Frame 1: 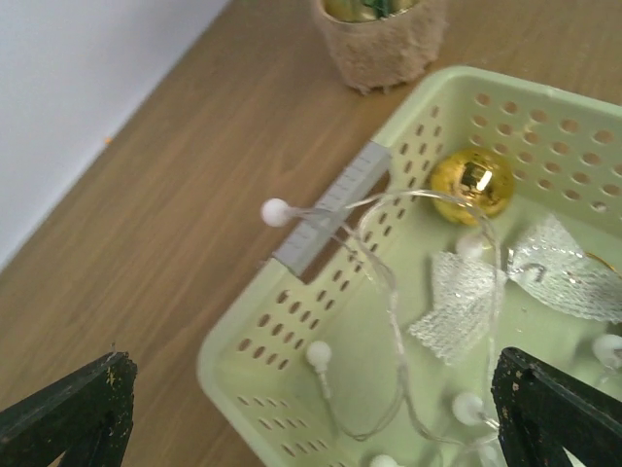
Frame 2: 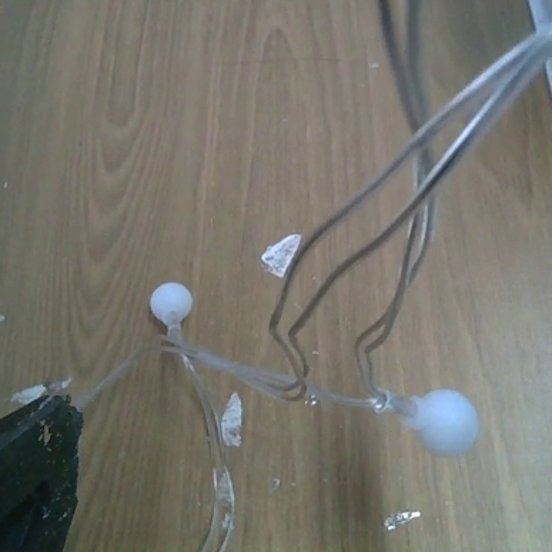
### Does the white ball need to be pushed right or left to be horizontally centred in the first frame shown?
left

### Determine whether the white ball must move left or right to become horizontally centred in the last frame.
right

